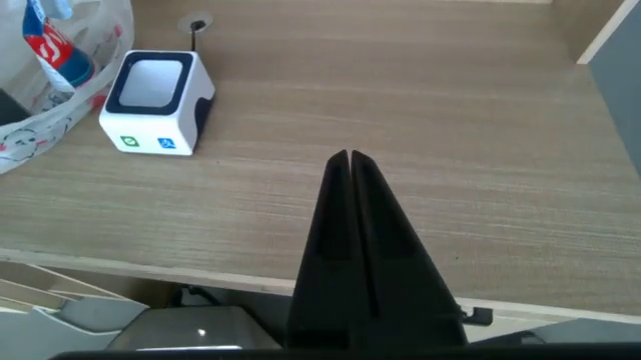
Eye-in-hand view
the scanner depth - 366 millimetres.
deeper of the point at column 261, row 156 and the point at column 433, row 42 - The point at column 433, row 42.
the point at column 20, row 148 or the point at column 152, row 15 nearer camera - The point at column 20, row 148.
